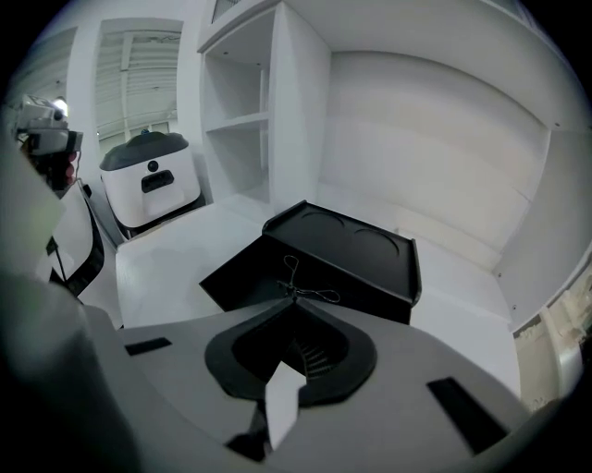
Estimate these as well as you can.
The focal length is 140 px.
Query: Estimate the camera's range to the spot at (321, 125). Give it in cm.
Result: about 32.4 cm
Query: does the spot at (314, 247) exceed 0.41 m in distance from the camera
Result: no
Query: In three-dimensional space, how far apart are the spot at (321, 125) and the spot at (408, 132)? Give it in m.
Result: about 0.230 m
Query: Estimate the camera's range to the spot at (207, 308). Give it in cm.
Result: about 17.5 cm
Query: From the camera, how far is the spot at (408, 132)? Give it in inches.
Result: about 9.8 in
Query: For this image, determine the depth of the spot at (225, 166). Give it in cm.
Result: about 41.9 cm
